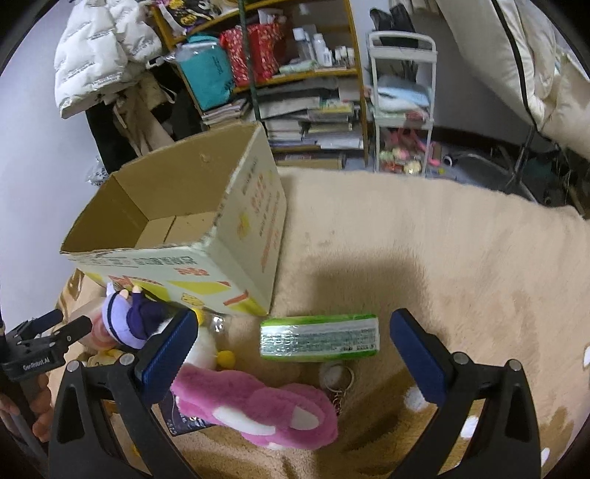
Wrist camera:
Query: camera to the green tissue pack near <319, 336> distance pls
Result: 0.129m
Query: How far does the pink plush near <258, 409> lie from the point of view of this shot?
Result: 0.105m
Query: How far from the camera would you say the dark card near <184, 420> is?
Result: 0.133m
Query: Estimate depth: the surface at <396, 122>.
Result: 0.575m
Query: From this vantage point, how far off is the doll near <129, 317>?
Result: 0.166m
Query: How distant is the dark card near <184, 420> from the pink plush near <258, 409>?
Result: 0.095m
Query: Check the photo: how much farther is the surface at <275, 86> than the surface at <366, 269>?
Result: 0.530m
